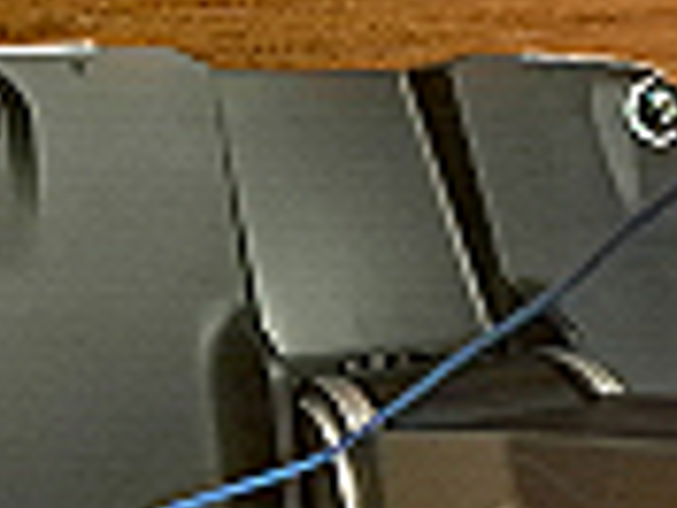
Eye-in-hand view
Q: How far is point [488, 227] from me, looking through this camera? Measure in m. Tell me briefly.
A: 0.534 m.
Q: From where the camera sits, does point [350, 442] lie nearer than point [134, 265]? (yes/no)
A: yes
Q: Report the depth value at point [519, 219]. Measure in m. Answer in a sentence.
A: It's roughly 0.545 m from the lens.
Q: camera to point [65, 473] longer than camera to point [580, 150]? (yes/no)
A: no
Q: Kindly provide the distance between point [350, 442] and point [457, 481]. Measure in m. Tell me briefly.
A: Around 0.056 m, point to point.
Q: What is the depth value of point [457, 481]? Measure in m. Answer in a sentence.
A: Its depth is about 0.307 m.
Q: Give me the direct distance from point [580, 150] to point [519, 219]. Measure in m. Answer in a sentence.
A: That's roughly 0.093 m.
